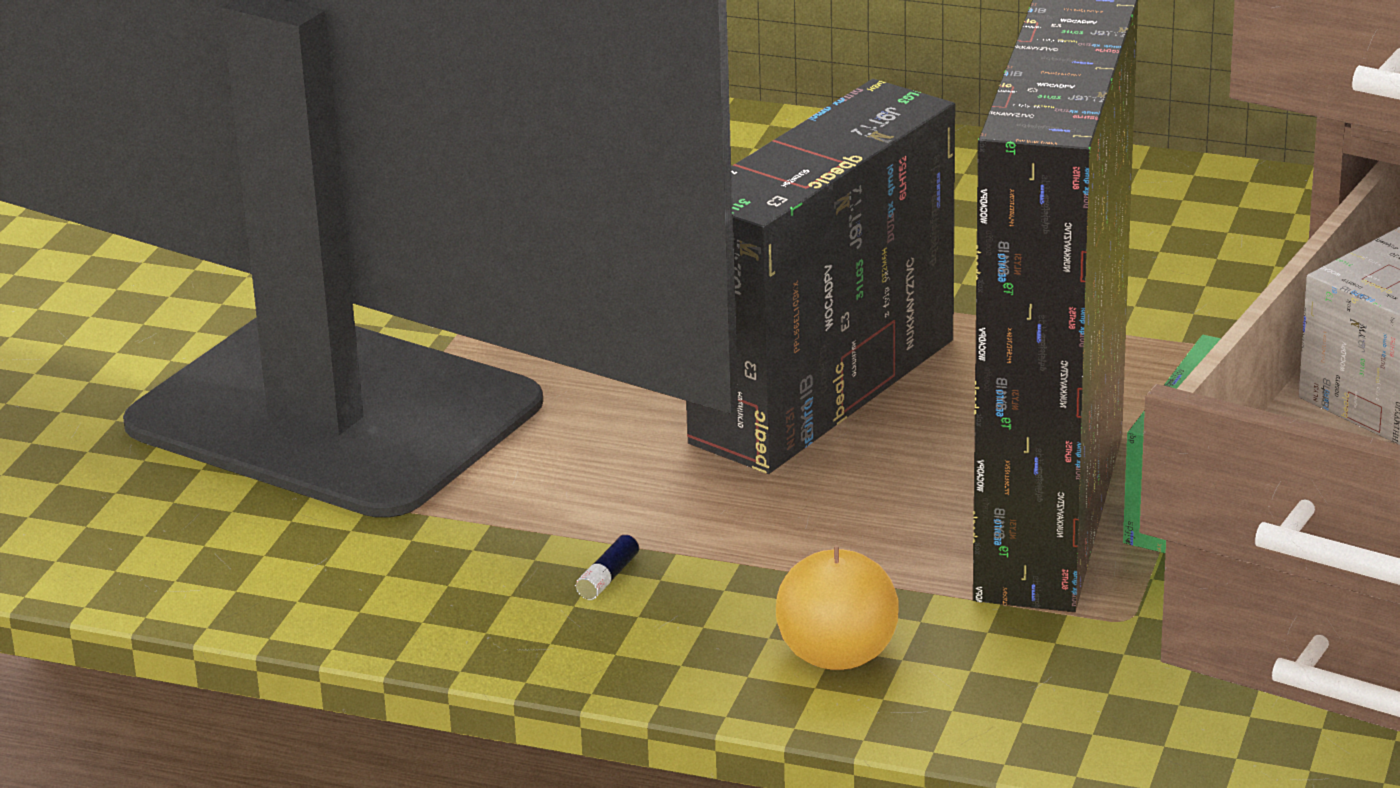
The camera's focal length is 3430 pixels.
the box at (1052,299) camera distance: 181 centimetres.
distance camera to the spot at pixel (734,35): 253 centimetres.
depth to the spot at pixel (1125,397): 210 centimetres.
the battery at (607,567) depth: 193 centimetres.
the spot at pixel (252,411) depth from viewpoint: 210 centimetres.
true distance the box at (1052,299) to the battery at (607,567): 31 centimetres.
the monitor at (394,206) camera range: 200 centimetres.
